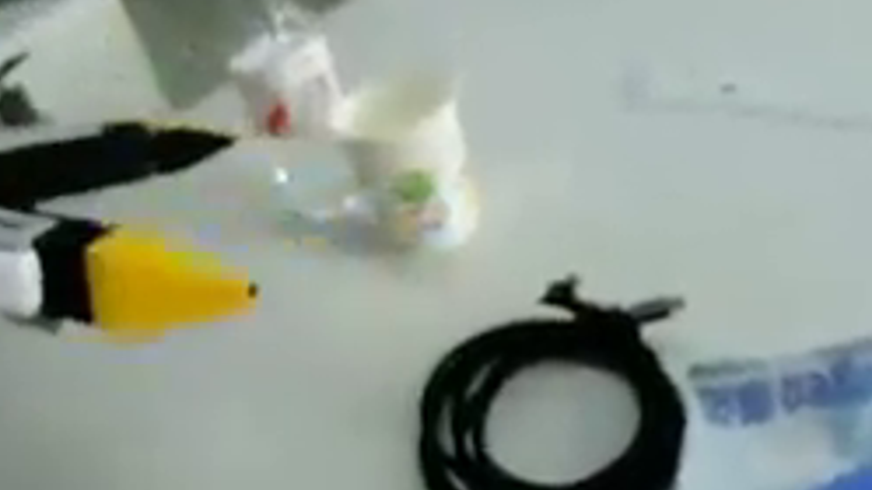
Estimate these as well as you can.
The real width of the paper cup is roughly 0.06 metres.
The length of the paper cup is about 0.09 metres.
